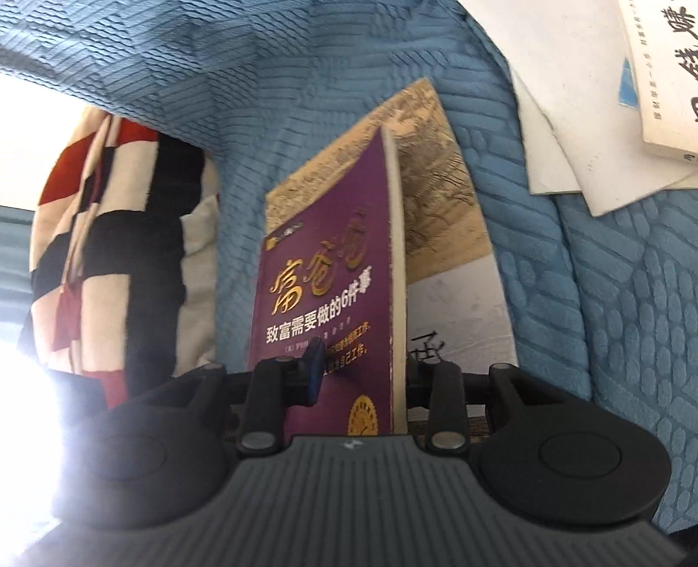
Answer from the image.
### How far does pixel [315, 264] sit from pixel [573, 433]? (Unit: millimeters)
About 148 mm apart.

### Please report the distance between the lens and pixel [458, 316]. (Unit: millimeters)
Its depth is about 154 mm.

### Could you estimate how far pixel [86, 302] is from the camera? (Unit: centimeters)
Maybe 29.3 cm.

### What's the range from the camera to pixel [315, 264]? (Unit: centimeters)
Its depth is about 17.8 cm.

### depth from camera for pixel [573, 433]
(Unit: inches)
Approximately 2.0 in.

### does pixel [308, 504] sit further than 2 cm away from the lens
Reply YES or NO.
YES.

